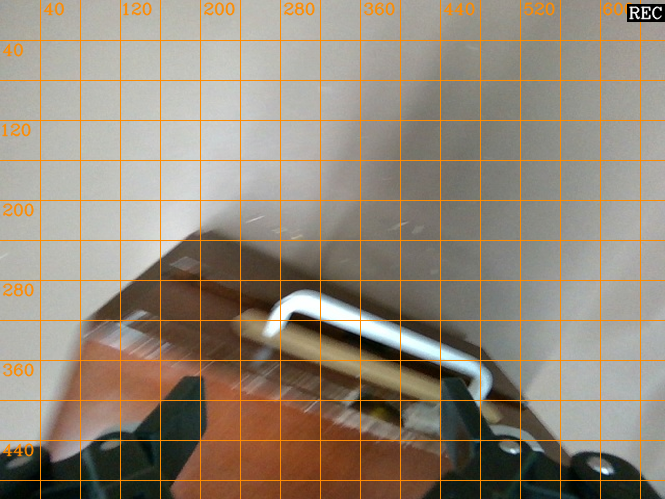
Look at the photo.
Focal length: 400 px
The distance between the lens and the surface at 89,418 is 21.2 cm.
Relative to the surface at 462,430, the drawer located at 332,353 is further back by 13.5 cm.
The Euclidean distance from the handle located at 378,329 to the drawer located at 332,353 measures 3.4 cm.
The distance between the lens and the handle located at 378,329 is 26.3 cm.
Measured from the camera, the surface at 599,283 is 44.9 cm away.
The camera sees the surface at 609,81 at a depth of 39.1 cm.
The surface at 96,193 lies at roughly 38.1 cm from the camera.
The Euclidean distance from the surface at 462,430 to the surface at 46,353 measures 45.7 cm.
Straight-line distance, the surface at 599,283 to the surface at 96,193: 53.8 cm.
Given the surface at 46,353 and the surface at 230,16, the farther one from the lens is the surface at 46,353.
